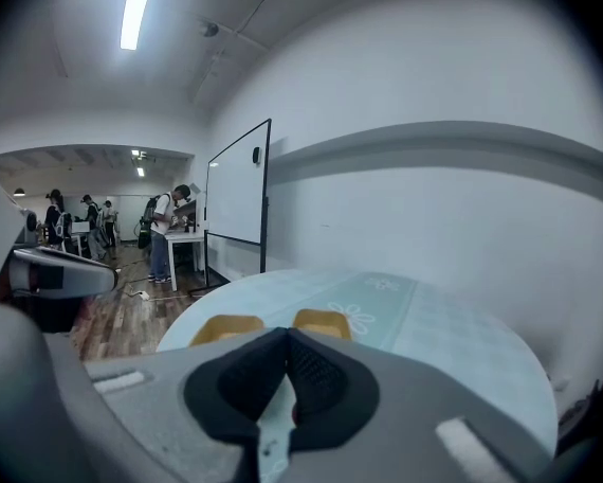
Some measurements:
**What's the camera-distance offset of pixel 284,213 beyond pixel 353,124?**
approximately 60.0 cm

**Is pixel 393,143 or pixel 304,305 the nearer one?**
pixel 304,305

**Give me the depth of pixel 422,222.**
approximately 71.1 cm

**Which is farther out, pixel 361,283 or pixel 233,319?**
pixel 361,283

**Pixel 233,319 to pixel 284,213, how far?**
approximately 114.4 cm

